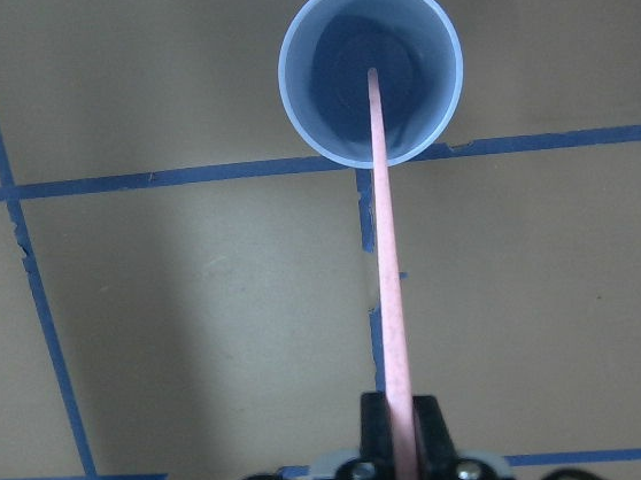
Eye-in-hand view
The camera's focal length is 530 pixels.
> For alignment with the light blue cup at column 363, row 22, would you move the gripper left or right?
Left, judging by the image.
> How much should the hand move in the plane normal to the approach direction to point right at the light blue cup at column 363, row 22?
Go 1.0 cm to the left and 16.0 cm up.
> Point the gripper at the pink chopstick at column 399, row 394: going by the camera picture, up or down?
Looks like up.
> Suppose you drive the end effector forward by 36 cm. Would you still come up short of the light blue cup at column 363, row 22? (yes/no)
no
